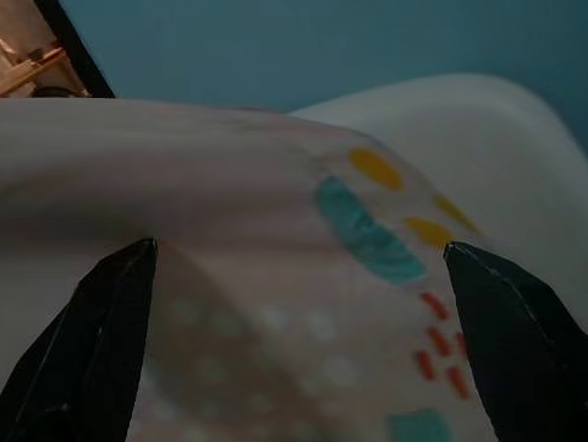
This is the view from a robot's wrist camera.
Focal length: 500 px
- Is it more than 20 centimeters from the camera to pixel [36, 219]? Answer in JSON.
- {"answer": false}
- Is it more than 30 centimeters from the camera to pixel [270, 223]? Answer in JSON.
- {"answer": false}
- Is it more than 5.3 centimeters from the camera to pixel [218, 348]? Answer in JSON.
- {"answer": true}
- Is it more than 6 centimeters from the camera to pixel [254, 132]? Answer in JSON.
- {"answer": true}
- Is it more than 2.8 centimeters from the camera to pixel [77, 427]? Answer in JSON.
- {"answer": true}
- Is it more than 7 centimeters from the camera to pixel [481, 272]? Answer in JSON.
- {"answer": true}
